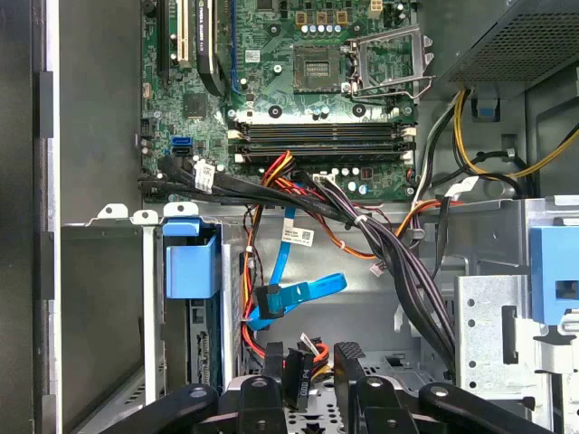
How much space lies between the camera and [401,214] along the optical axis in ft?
1.049

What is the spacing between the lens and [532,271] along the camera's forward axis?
171 millimetres

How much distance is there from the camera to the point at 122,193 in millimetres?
277

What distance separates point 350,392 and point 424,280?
133mm

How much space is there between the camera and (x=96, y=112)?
237 millimetres

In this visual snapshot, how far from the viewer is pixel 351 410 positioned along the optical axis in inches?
4.55

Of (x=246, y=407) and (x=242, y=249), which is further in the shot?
(x=242, y=249)

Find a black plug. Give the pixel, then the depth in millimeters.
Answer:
(297, 365), 158 millimeters

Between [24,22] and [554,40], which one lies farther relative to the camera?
[554,40]

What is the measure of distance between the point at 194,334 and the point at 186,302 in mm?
17

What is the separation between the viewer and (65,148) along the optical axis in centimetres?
19.9

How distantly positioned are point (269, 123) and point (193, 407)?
0.857 ft

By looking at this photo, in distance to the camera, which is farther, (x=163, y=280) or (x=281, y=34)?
(x=281, y=34)

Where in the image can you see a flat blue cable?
(304, 291)

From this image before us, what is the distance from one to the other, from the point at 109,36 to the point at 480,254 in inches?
11.59

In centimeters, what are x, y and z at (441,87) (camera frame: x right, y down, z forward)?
(13.1, -11.4, 30.3)

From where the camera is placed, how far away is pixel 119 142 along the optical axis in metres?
0.275

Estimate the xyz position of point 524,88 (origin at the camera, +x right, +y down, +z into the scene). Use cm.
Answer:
(20.6, -11.5, 30.8)

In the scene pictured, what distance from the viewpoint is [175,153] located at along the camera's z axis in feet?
1.032
